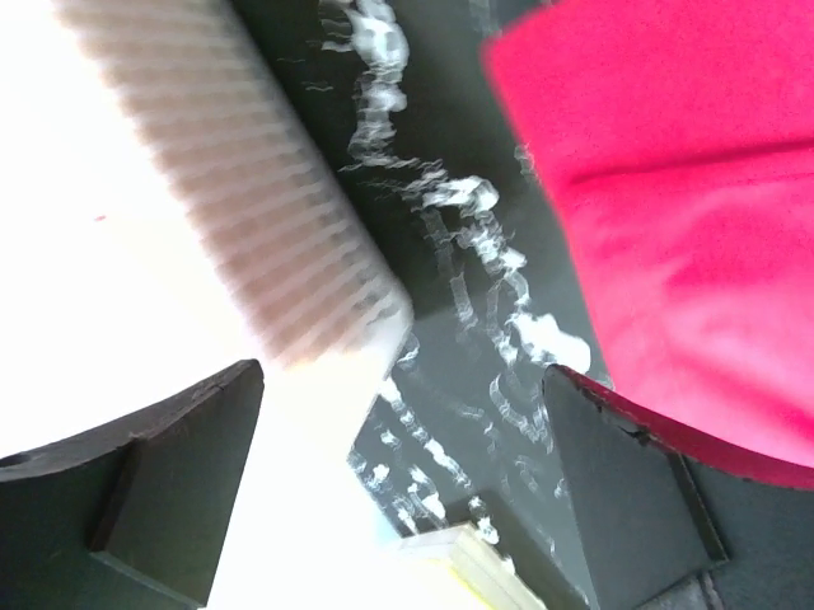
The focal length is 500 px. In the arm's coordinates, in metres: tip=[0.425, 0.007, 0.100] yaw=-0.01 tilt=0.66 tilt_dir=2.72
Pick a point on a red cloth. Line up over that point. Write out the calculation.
Red cloth: pixel (663, 113)
Where the gripper would land: (526, 259)
Offset right in the picture ≈ 0.036 m
Offset up in the picture ≈ 0.065 m
Picture right, in the arm's axes = (cos(yaw), sin(yaw)) = (cos(-0.01), sin(-0.01)) = (1.000, -0.010)
Picture up, in the arm's axes = (-sin(yaw), cos(yaw)) = (0.010, 1.000)
Move = offset right × picture right + offset up × picture up = 0.036 × (1.000, -0.010) + 0.065 × (0.010, 1.000) = (0.037, 0.065) m
Target = tip + move = (0.425, 0.007) + (0.037, 0.065) = (0.462, 0.072) m
Distance to move = √(0.037² + 0.065²) = 0.075 m
Lined up already (within 0.02 m)? 0.075 ≥ 0.02, so no
